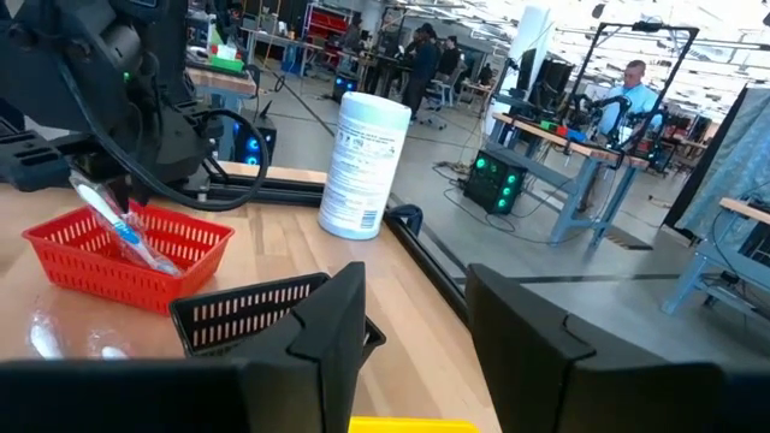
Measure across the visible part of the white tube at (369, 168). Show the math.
Actual size ≈ 9.5 cm
Opposite edges: (332, 161), (393, 173)
Size in the image = √((393 - 332)² + (173 - 161)²) = 62 px
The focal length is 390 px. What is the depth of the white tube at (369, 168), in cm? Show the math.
Depth = focal length × actual size / size in the image = 390 × 9.5 / 62 = 59.8 cm
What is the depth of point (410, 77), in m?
4.742
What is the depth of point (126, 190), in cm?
37.1
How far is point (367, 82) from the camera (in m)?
4.880
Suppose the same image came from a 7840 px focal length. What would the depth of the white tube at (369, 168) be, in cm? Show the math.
Depth = focal length × actual size / size in the image = 7840 × 9.5 / 62 = 1201.3 cm
